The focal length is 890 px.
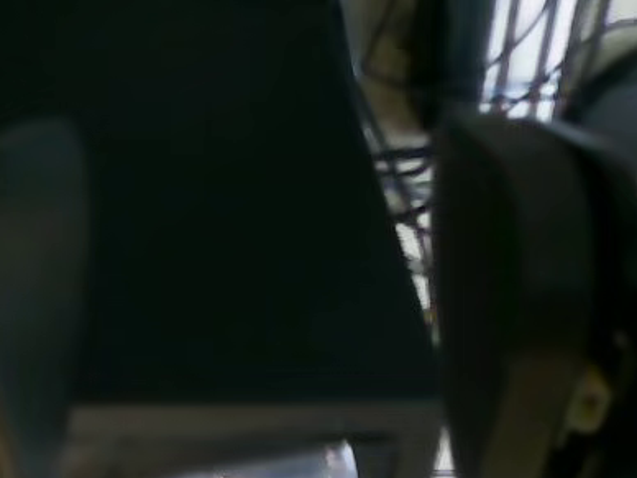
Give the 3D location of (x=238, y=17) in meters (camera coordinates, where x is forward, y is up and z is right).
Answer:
(0.534, 0.133, -0.048)

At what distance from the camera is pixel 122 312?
0.301 metres

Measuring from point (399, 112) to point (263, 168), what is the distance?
38.5 cm

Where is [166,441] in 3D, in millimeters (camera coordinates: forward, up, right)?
(274, -62, -47)

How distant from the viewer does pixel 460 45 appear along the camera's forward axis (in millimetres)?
701

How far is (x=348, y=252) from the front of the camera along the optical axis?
0.346 m

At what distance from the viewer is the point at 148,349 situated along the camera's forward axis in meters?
0.288

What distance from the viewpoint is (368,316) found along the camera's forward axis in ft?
1.034

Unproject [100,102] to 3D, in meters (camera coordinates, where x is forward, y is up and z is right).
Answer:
(0.424, 0.065, -0.105)

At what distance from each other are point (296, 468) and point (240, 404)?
3.0 cm

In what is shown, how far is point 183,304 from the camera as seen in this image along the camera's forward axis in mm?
309

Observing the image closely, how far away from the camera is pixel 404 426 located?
28.5cm

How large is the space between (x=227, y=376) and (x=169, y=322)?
3.2 centimetres

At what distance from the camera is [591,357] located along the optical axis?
0.087 meters

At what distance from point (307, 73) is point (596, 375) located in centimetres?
40.6

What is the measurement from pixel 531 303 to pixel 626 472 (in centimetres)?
1.9

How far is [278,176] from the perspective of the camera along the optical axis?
15.17 inches
